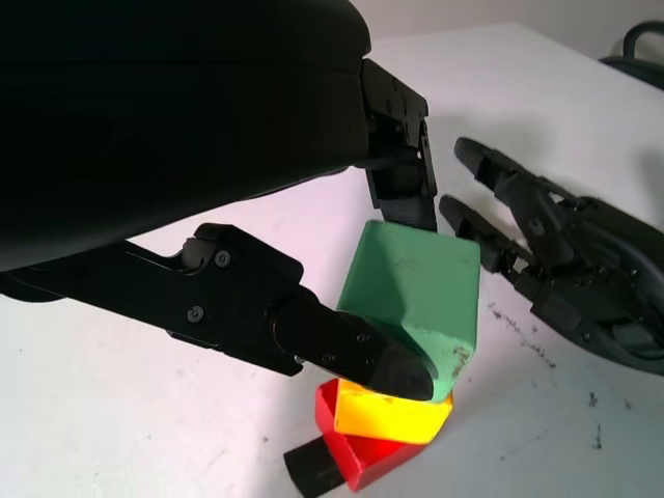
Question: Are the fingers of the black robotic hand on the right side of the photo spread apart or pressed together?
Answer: The fingers are spread apart.

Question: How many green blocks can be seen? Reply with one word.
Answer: One

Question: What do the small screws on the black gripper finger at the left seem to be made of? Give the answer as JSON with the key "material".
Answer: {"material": "metal"}

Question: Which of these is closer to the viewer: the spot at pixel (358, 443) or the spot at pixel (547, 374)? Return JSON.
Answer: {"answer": "spot at pixel (358, 443)"}

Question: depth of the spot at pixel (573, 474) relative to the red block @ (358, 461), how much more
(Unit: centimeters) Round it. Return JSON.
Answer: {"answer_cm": 4}

